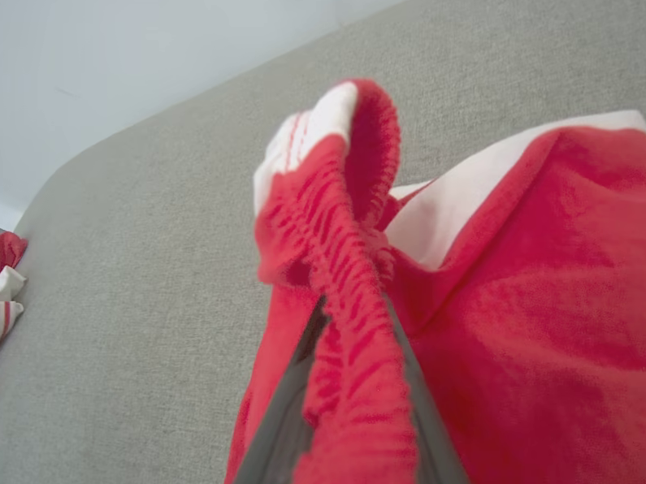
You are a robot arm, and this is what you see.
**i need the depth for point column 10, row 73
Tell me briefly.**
The depth of point column 10, row 73 is 27.3 in.

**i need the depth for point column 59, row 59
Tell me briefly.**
The depth of point column 59, row 59 is 25.4 in.

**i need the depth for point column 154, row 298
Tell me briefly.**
The depth of point column 154, row 298 is 10.4 in.

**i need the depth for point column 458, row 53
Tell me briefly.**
The depth of point column 458, row 53 is 8.9 in.

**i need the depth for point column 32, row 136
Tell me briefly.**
The depth of point column 32, row 136 is 32.3 in.

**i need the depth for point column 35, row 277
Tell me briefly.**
The depth of point column 35, row 277 is 16.0 in.

